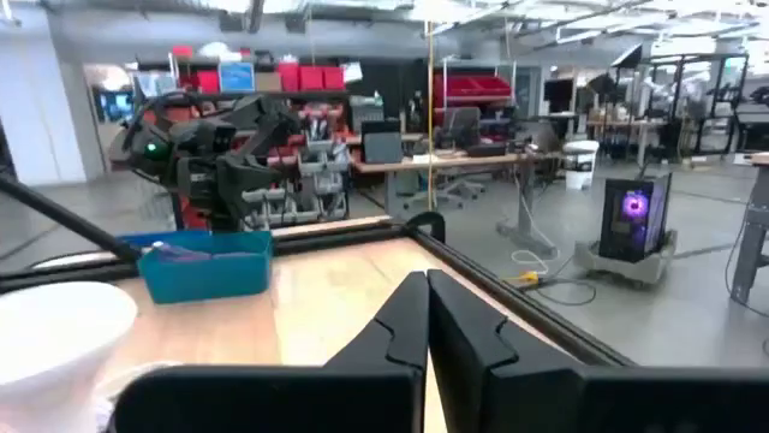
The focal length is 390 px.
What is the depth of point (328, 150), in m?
2.369
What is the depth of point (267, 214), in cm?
228.4
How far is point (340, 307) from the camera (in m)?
0.553
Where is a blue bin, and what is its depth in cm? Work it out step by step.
Position in the image: (218, 277)
Edges: (140, 271), (270, 257)
Size in pixels = √((270 - 140)² + (271 - 257)²) = 131 px
True size ≈ 18.4 cm
Depth = focal length × true size / size in pixels = 390 × 18.4 / 131 = 54.8 cm
